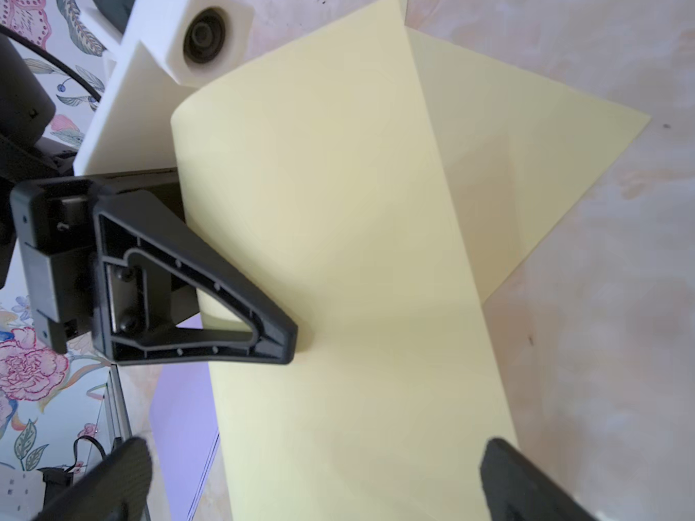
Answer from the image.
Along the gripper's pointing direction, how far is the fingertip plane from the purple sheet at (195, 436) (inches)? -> About 8.1 in along the axis.
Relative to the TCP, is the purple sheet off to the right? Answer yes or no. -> no
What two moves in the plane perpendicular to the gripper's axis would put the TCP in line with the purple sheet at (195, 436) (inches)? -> Shift 5.5 in to the left and 9.6 in down.
